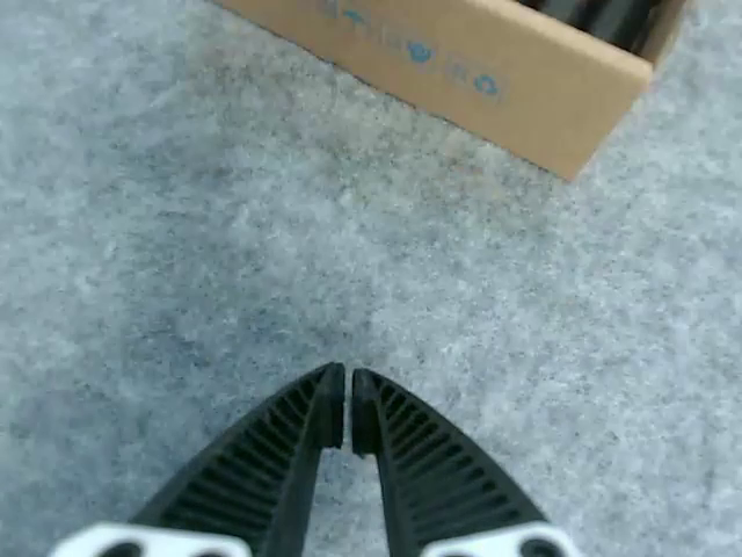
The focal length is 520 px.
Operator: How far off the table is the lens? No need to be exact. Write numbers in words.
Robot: Fifteen centimetres.
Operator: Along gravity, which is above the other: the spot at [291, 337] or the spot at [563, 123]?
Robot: The spot at [563, 123].
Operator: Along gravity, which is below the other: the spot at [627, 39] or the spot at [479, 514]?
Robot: The spot at [627, 39].
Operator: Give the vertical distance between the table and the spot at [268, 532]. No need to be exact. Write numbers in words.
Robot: Seven centimetres.
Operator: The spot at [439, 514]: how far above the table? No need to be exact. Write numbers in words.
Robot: Seven centimetres.
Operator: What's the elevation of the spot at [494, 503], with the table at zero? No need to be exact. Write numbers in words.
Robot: Six centimetres.
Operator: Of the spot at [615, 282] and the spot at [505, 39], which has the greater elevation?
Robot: The spot at [505, 39].
